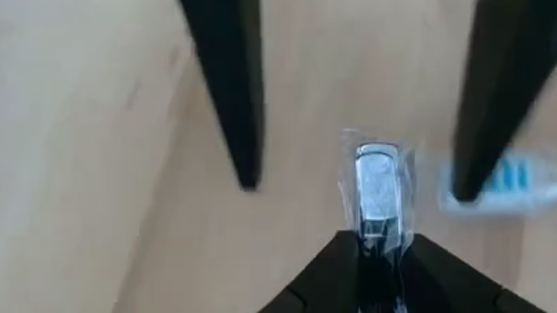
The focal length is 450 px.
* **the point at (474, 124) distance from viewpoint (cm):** 10
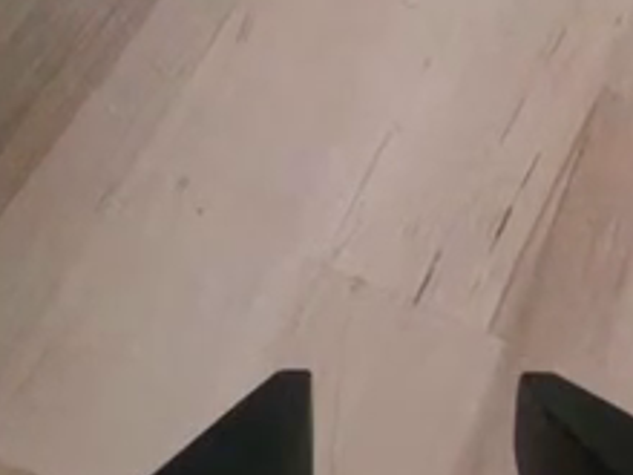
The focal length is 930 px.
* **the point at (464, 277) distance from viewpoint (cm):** 20
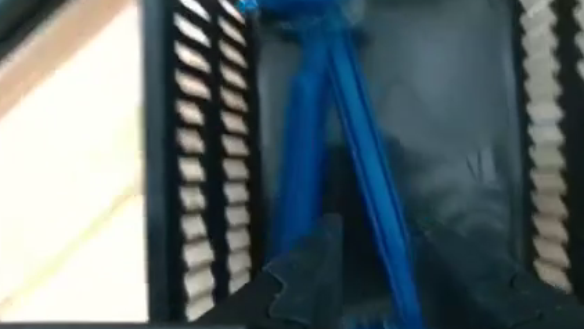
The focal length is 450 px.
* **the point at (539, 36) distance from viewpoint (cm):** 12
